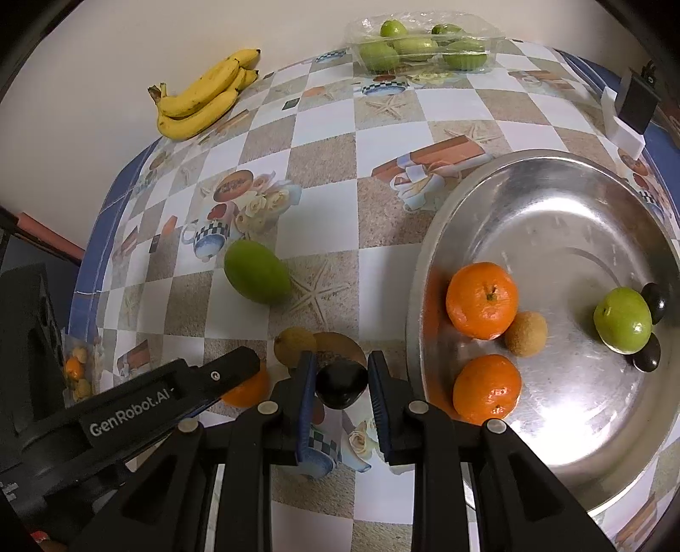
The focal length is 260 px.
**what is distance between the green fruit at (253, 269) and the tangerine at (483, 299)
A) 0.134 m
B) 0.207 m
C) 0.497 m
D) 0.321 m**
A

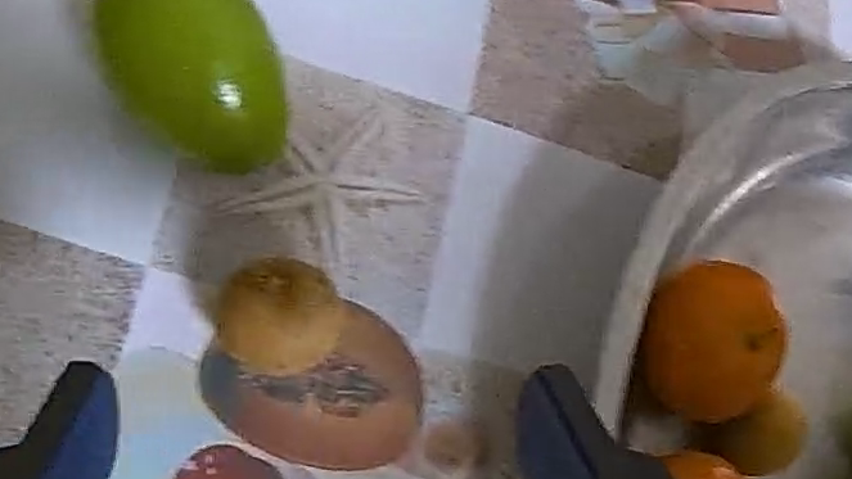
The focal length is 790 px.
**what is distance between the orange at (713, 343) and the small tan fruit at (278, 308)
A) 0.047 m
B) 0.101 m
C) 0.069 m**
B

